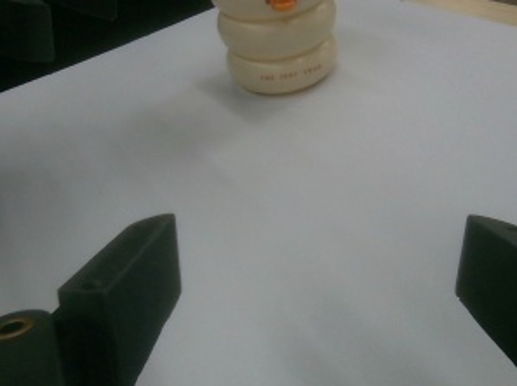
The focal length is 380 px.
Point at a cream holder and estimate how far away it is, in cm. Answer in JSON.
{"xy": [279, 40], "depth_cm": 29.7}
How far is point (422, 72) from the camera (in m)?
0.334
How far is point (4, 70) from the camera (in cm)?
47.1
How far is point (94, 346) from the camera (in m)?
0.069
